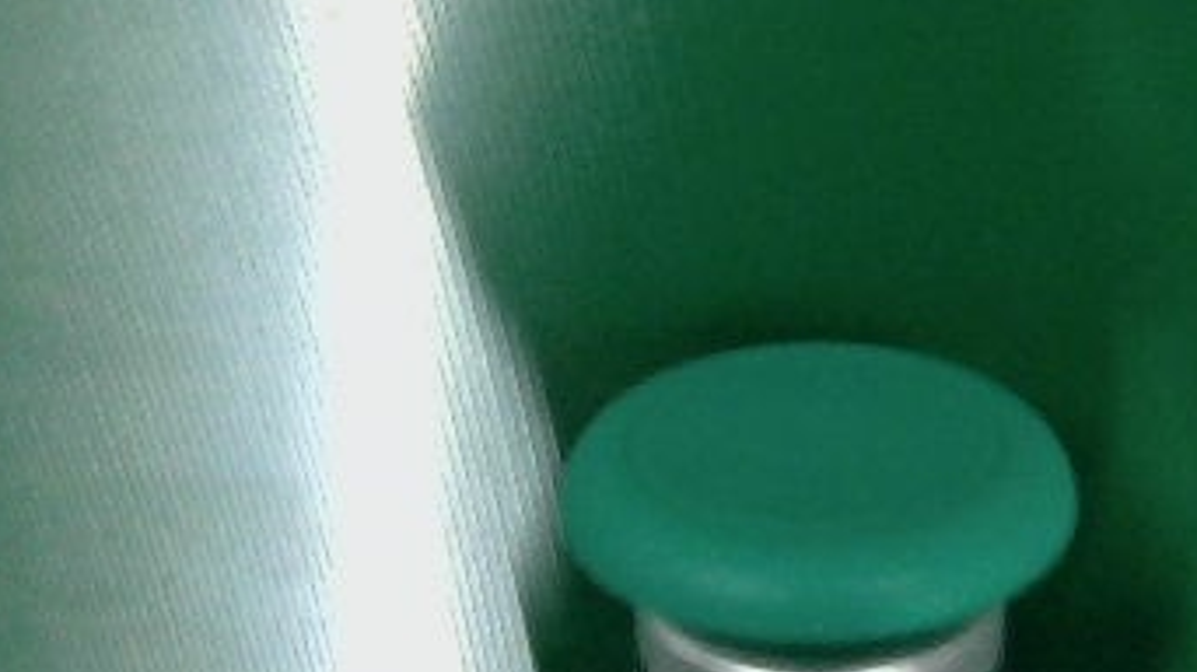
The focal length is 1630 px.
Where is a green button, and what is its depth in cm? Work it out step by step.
Location: (775, 495)
Endpoints: (565, 495), (1072, 495)
Span in pixels = 1072 - 565 = 507 px
Physical span: about 3.9 cm
Depth = focal length * physical span / span in pixels = 1630 * 3.9 / 507 = 12.5 cm
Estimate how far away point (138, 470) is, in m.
0.148
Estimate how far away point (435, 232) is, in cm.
13.6
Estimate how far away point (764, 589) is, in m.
0.116
